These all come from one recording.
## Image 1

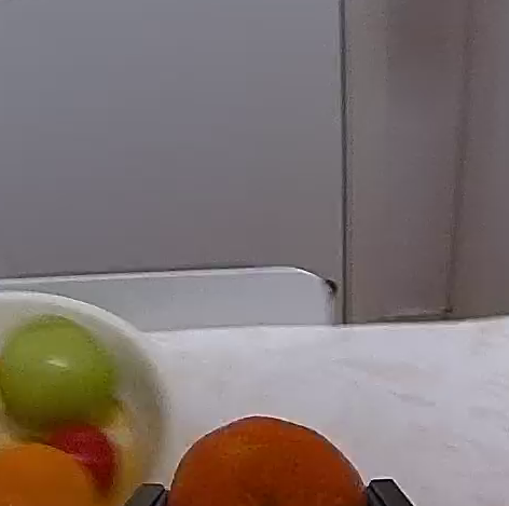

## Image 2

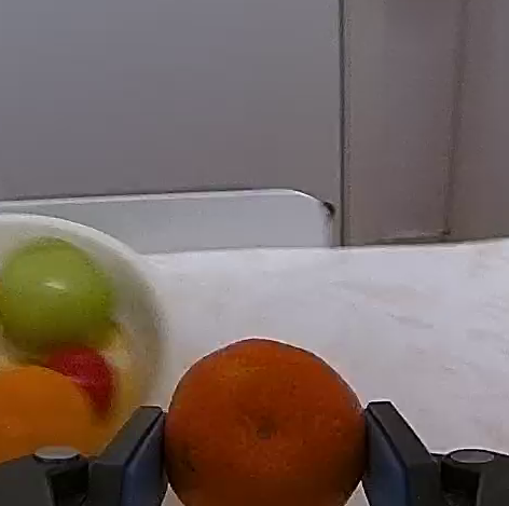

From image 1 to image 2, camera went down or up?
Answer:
Down.
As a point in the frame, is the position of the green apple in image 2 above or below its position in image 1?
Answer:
Above.
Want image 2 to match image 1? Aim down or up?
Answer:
Up.
